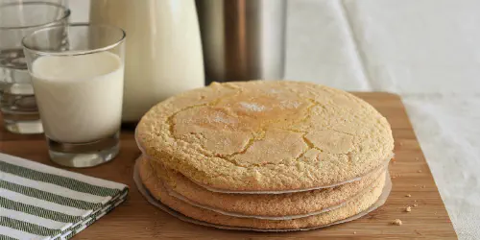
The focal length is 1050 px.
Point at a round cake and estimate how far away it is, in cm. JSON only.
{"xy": [266, 136], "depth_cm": 77.2}
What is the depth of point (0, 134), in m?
0.90
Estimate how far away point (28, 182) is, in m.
0.80
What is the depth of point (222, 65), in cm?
97.3
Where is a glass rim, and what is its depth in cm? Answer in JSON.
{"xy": [74, 51], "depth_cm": 78.6}
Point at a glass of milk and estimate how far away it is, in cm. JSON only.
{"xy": [78, 90], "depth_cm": 80.0}
